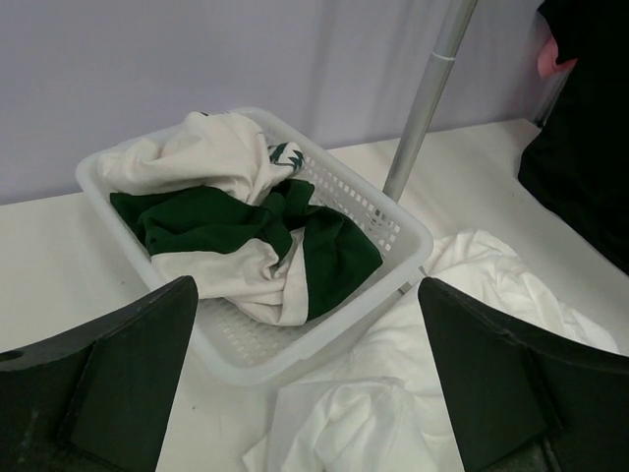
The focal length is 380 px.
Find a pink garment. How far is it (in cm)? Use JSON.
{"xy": [546, 61], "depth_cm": 70.6}
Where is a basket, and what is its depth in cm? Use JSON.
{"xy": [246, 351], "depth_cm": 40.6}
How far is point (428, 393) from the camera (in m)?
0.378
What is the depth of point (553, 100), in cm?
82.6
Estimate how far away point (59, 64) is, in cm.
43.4
